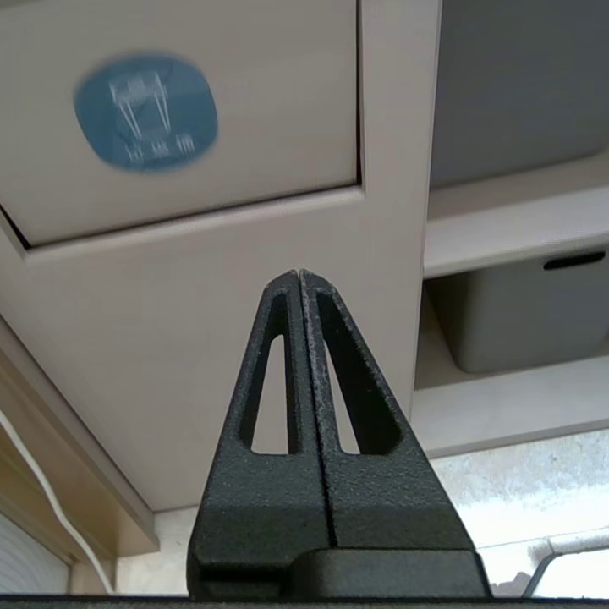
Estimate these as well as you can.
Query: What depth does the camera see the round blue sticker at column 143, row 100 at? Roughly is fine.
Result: 39 cm
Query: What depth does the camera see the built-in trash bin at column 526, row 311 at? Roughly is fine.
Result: 80 cm
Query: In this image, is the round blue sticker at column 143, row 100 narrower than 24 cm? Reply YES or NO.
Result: YES
